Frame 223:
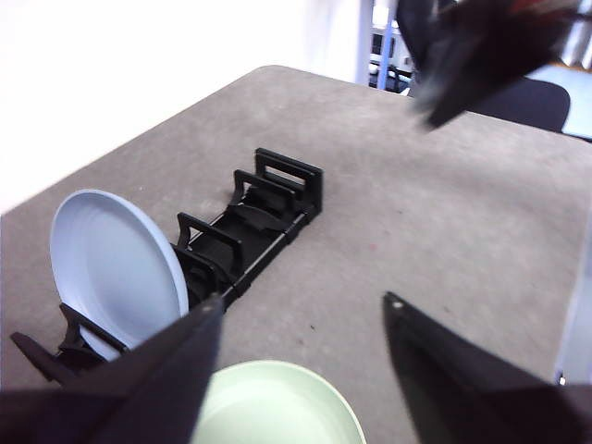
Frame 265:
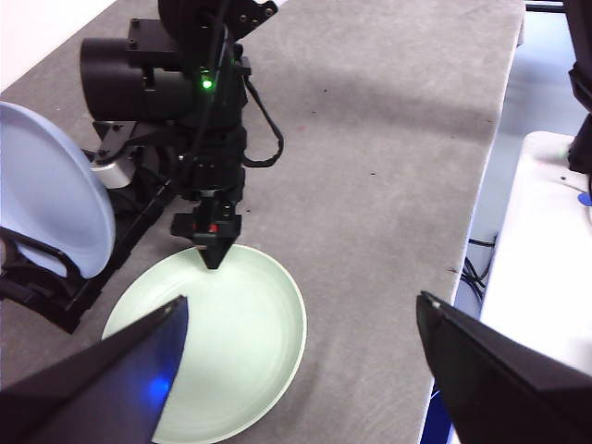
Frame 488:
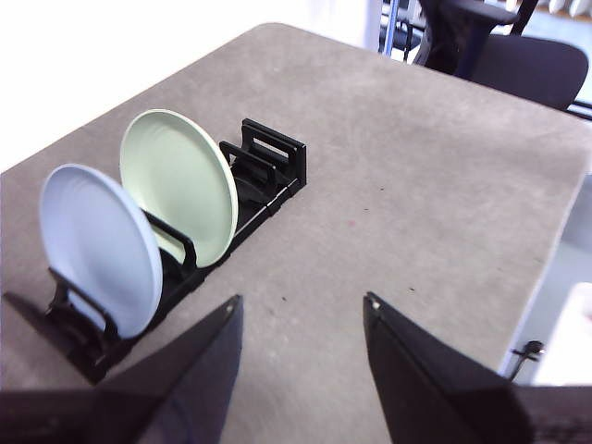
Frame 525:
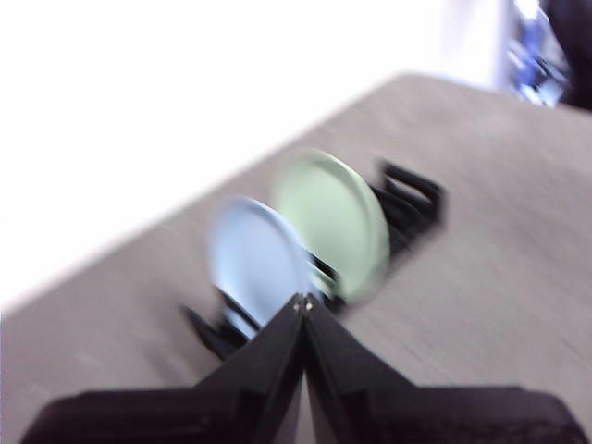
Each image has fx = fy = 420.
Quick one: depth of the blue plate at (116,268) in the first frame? That's 17.7 inches.
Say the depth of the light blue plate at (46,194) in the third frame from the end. 17.8 inches from the camera.
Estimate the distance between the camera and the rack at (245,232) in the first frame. Close to 23.9 inches.
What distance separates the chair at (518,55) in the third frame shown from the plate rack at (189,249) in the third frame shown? Just about 57.1 inches.
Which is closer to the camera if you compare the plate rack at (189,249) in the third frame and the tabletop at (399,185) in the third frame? Looks like the plate rack.
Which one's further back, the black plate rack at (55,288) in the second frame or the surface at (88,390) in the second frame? the black plate rack at (55,288) in the second frame
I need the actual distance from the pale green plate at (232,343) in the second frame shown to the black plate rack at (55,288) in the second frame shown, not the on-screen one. That's roughly 8.1 inches.
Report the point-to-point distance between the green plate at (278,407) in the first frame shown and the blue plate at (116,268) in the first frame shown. 8.8 inches or so.
